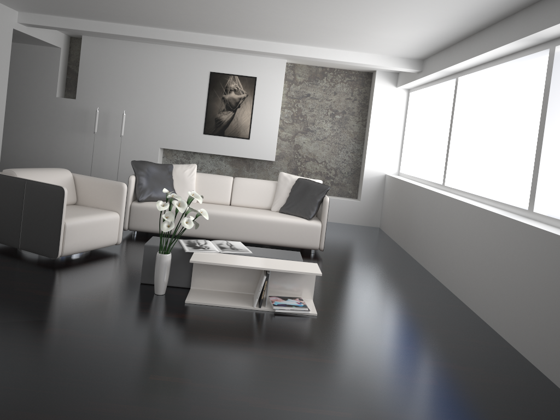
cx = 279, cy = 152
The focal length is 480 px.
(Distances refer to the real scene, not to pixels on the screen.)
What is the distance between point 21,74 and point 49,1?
2630mm

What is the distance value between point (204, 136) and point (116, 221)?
3.29 metres

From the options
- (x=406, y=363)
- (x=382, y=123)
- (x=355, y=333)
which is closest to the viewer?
(x=406, y=363)

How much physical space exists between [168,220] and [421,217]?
3387mm

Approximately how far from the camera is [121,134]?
7.37 m

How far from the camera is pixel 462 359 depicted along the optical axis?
121 inches

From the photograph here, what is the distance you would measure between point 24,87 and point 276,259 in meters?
5.89

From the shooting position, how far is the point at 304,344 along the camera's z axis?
3030 millimetres

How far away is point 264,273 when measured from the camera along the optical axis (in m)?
3.61

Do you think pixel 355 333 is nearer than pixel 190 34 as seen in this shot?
Yes

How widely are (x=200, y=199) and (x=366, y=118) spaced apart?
494 centimetres

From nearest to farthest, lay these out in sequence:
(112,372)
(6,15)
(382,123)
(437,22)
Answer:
(112,372) < (437,22) < (6,15) < (382,123)

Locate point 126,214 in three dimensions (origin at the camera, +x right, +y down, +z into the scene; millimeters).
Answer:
(-1680, 681, 5255)

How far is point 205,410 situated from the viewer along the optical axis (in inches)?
86.4

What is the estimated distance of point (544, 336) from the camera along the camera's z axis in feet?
9.95

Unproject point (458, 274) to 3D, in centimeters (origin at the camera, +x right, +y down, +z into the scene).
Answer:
(165, 113, 446)

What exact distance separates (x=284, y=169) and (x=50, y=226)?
4482mm

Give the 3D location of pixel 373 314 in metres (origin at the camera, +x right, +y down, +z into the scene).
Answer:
(0.72, 1.25, 3.72)

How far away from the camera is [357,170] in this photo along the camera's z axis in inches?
316

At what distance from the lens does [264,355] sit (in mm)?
2809

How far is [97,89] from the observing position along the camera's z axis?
7664 millimetres

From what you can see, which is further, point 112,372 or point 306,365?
point 306,365

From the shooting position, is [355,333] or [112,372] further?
[355,333]
